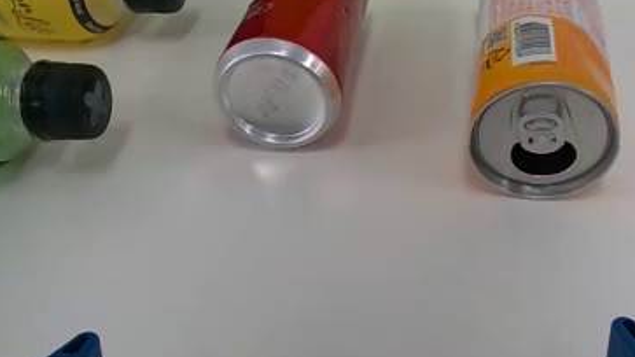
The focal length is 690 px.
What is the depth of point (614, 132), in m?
0.233
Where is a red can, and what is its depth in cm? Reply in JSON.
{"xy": [287, 69], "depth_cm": 25.9}
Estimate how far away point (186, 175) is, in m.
0.281
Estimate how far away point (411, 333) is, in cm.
21.6
